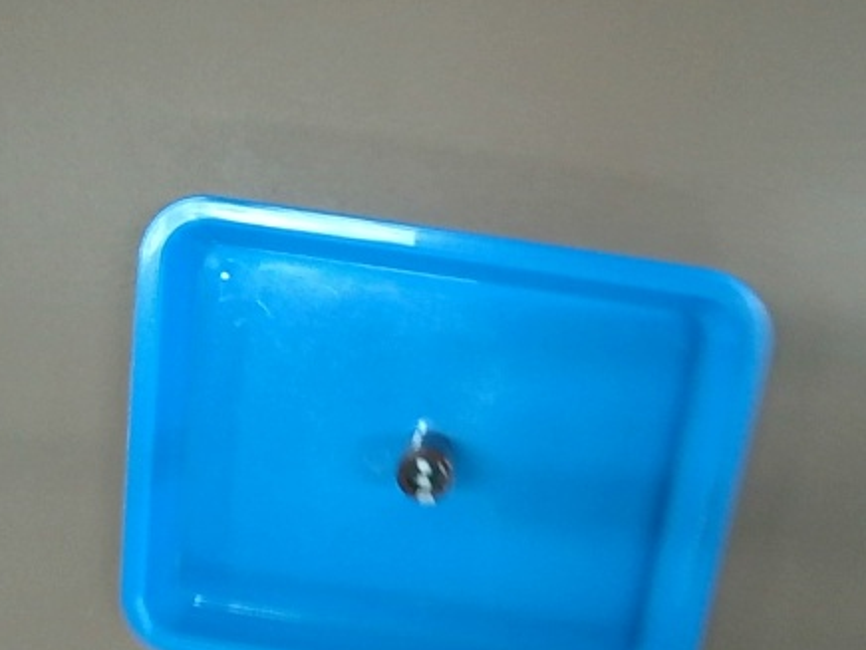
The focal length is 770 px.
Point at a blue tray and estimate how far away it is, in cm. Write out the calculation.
Position in the image: (588, 380)
Opposite edges: (130, 419), (729, 506)
Apparent size = sqrt((729 - 130)**2 + (506 - 419)**2) = 605 px
Physical size ~ 33.5 cm
Distance from the camera = focal length * physical size / apparent size = 770 * 33.5 / 605 = 42.6 cm
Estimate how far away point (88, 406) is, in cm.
44.7
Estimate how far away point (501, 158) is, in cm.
41.1
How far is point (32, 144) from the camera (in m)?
0.416
